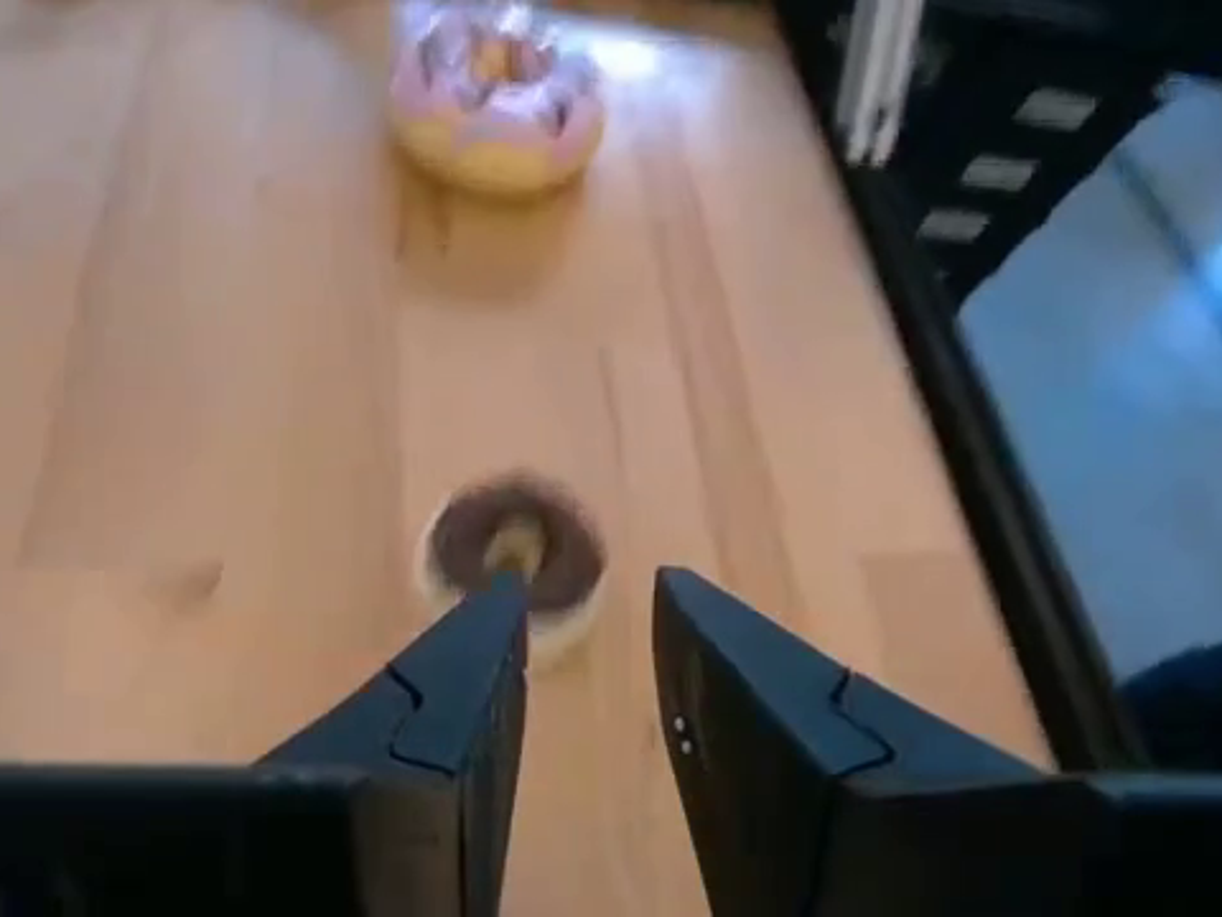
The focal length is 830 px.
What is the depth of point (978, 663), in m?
0.252
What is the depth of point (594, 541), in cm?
23.0
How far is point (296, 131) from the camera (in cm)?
31.7
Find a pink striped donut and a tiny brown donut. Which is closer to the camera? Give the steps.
Pink striped donut: pixel (497, 103), depth: about 28.8 cm
Tiny brown donut: pixel (515, 500), depth: about 23.3 cm
Comparison: 23.3 < 28.8
Answer: tiny brown donut
